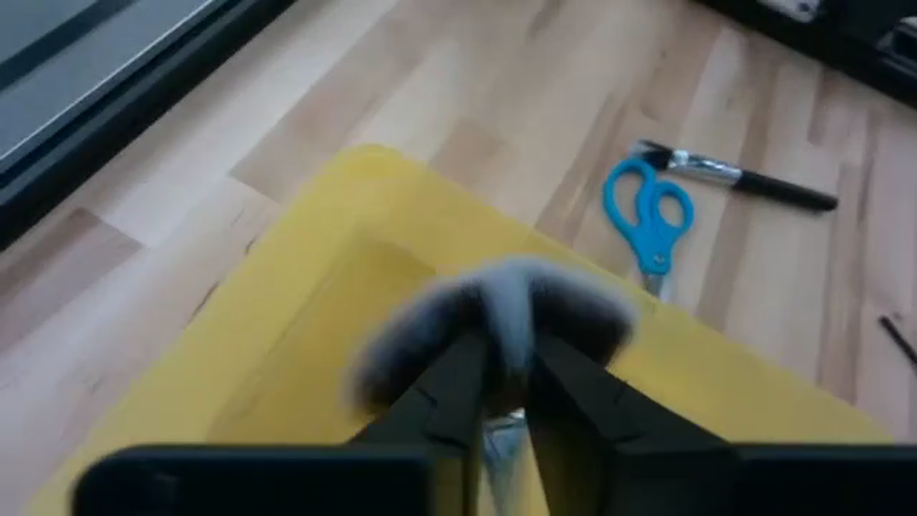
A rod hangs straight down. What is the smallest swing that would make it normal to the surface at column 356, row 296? ~1°.
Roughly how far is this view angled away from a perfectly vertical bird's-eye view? ~26°.
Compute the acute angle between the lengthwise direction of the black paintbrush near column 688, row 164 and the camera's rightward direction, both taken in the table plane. ~14°.
